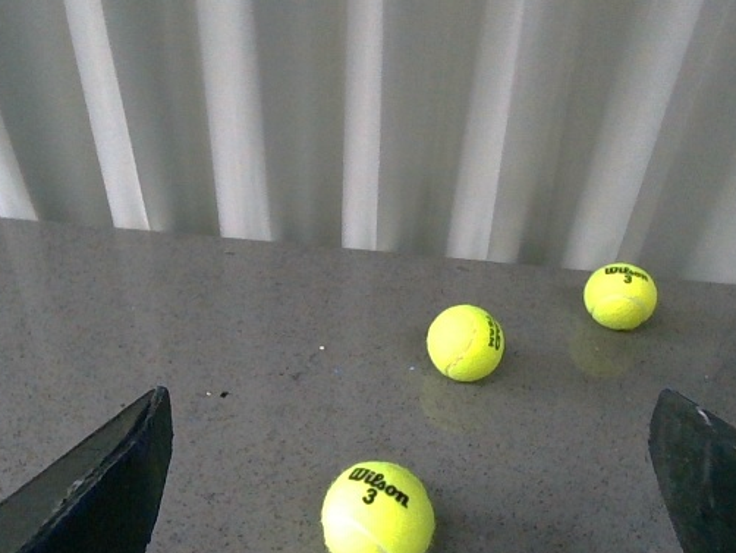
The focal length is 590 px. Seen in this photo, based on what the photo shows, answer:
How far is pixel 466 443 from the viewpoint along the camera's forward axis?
0.452m

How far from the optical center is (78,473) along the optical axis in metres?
0.074

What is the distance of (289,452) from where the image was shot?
433mm

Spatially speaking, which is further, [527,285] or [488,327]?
[527,285]

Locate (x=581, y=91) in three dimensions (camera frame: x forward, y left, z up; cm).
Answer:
(62.2, -22.4, 19.4)

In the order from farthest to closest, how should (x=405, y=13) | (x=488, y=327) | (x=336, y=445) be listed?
(x=405, y=13) → (x=488, y=327) → (x=336, y=445)

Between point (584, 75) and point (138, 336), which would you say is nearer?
point (138, 336)

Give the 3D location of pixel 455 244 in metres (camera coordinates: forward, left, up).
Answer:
(0.715, -0.105, 0.039)

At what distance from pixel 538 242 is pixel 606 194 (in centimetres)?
9.4

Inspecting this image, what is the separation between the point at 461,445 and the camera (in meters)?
0.450

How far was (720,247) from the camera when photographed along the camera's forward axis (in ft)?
2.271

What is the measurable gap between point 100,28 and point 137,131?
11.1cm

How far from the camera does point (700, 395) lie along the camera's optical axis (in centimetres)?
52.5

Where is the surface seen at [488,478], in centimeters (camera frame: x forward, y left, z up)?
(42.3, -8.8, -14.7)

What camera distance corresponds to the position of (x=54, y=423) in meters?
0.441

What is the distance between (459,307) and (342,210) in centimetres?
24.7

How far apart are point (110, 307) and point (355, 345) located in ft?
0.831

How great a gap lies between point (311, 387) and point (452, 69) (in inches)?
14.26

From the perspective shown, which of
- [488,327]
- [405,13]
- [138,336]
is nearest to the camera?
[488,327]

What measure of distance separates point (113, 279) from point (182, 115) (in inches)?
8.13

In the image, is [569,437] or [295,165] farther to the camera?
[295,165]

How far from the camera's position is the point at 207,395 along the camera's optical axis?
481mm

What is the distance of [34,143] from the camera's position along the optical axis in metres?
0.710
